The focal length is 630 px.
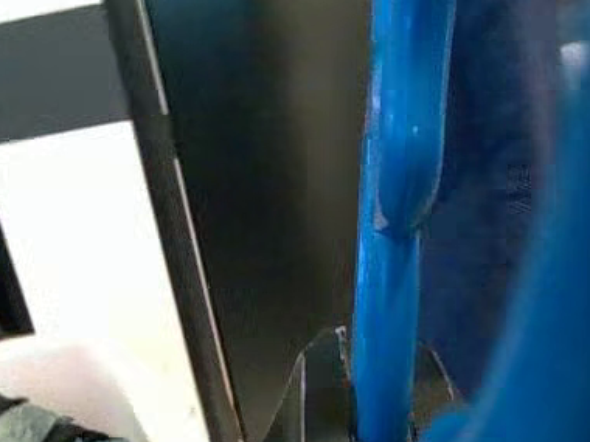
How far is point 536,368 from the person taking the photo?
6.6 centimetres

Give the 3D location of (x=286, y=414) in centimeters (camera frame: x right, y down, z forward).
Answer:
(-0.1, 2.4, 7.4)

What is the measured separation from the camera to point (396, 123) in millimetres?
65

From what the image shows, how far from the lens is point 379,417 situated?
0.07 m

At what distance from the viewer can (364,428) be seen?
0.07 m

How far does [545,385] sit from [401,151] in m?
0.03

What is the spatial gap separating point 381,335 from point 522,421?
19 mm

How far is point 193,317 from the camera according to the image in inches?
48.91

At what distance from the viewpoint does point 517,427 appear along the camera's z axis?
0.07m

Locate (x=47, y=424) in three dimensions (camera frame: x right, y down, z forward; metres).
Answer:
(-0.282, 0.232, 0.703)

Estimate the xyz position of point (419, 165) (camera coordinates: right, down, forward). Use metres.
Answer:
(0.013, -0.006, 0.066)

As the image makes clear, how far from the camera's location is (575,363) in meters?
0.06

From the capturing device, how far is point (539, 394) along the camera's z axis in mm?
67

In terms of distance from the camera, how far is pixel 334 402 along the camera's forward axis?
0.07 metres

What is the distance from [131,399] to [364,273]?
2.513 ft
